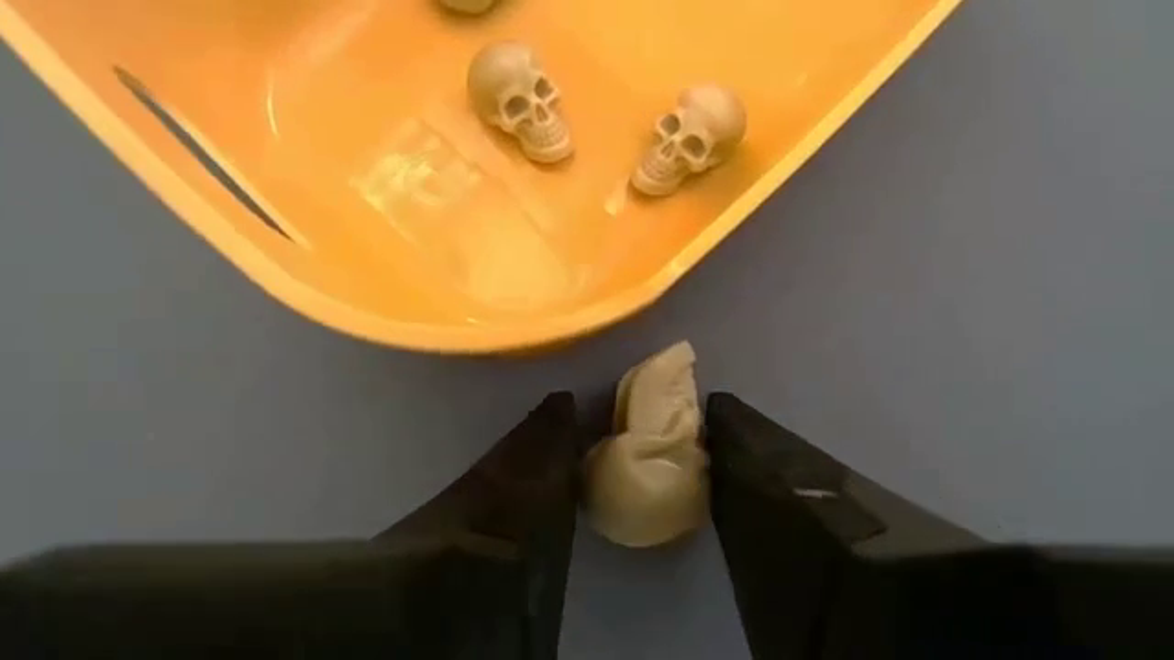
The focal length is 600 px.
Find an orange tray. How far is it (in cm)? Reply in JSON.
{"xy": [279, 107], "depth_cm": 11.2}
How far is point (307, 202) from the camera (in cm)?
10.5
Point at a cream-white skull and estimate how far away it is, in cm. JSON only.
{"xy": [510, 88], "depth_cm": 10.8}
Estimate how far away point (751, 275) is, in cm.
11.2
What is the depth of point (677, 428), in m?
0.091
